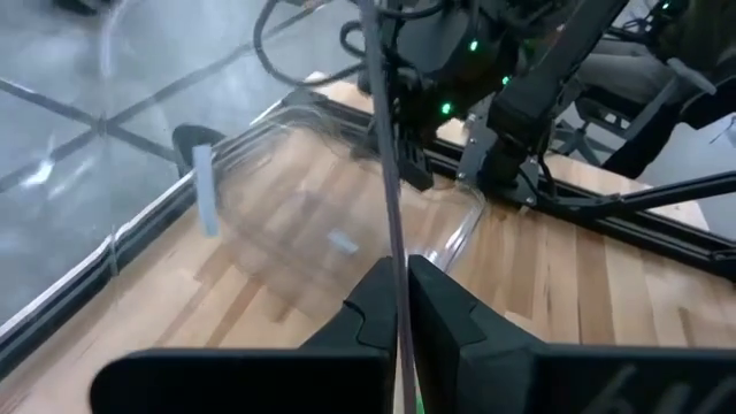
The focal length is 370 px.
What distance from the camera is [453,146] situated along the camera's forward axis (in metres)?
0.606

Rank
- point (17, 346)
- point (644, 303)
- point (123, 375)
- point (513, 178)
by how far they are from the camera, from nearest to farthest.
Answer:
point (123, 375) < point (17, 346) < point (644, 303) < point (513, 178)

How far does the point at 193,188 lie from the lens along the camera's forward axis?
47.9 cm

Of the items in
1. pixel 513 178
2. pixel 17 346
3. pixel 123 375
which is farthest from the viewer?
pixel 513 178

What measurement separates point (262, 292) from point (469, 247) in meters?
0.266

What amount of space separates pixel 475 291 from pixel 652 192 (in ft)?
0.940

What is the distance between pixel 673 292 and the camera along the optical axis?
0.485 metres

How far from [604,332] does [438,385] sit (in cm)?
45.5

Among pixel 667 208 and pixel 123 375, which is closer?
pixel 123 375

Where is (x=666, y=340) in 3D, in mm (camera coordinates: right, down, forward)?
(349, 155, 433)

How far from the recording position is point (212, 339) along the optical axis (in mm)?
367

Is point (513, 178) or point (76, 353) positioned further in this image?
point (513, 178)

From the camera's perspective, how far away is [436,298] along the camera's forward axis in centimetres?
7.6

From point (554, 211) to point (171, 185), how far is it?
53.9cm

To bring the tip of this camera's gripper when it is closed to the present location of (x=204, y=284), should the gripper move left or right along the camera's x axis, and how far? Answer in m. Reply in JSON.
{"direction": "left", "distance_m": 0.191}

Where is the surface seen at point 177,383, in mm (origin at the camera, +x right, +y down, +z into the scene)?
(-18, 16, 34)

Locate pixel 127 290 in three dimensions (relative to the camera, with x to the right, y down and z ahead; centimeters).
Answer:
(-25.4, 8.4, 38.5)

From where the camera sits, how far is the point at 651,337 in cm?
43.4

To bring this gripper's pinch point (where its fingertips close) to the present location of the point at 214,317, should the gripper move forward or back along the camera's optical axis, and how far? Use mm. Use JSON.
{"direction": "forward", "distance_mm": 272}

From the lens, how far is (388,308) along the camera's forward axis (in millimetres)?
72

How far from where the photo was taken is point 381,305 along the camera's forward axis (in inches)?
2.87

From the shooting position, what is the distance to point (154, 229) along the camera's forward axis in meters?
0.429

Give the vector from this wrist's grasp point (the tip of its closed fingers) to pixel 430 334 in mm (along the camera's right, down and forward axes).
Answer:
(2, 6, -35)

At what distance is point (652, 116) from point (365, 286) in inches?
21.40

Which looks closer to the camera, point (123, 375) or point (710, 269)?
point (123, 375)

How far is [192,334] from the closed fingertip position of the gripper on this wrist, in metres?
0.335

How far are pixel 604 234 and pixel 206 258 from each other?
1.782 feet
